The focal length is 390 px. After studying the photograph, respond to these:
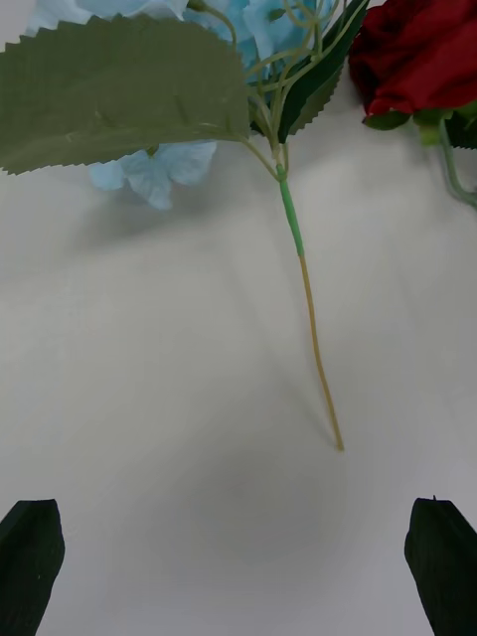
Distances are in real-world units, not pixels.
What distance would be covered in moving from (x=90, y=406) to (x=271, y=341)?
108 millimetres

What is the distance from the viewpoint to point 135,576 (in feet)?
0.71

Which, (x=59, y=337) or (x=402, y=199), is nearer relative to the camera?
(x=59, y=337)

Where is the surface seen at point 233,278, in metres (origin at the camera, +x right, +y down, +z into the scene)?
(-0.002, -0.023, 0.227)

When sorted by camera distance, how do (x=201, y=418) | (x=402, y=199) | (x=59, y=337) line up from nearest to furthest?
(x=59, y=337) < (x=201, y=418) < (x=402, y=199)

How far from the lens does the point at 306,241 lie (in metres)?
0.24

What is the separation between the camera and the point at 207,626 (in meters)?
0.23

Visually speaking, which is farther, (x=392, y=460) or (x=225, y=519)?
(x=392, y=460)

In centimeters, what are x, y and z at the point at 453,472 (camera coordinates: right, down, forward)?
(16.2, 11.5, 28.8)

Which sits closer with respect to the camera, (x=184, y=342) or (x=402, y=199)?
(x=184, y=342)

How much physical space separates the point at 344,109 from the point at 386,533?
0.942 ft

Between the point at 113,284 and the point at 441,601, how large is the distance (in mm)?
183

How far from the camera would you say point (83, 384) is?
204 millimetres

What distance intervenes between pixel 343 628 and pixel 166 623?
126 millimetres

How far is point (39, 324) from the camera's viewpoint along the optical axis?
0.20 m

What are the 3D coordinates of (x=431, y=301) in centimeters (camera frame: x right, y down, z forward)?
(13.8, -1.2, 27.4)

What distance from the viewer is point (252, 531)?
23.8cm

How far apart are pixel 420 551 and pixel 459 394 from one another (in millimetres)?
230

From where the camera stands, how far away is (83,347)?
0.20m

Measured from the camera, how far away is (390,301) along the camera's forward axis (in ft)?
0.86

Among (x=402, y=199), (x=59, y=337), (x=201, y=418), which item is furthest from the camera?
(x=402, y=199)

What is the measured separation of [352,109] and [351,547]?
289 millimetres

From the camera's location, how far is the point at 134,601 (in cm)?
21.7
